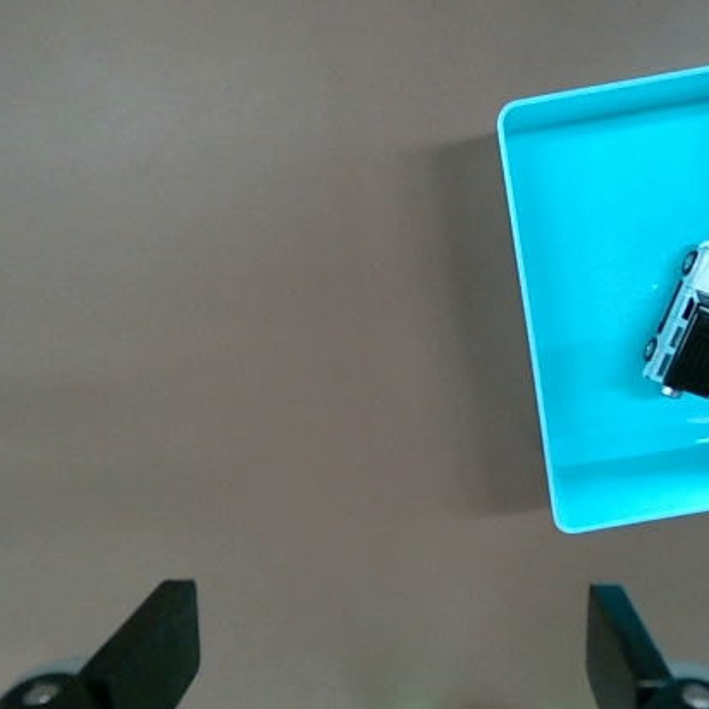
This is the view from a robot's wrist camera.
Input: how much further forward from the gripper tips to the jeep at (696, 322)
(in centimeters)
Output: About 37.0 cm.
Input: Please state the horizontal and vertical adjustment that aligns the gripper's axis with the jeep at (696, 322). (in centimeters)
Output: Shift 21.5 cm right and 4.5 cm up.
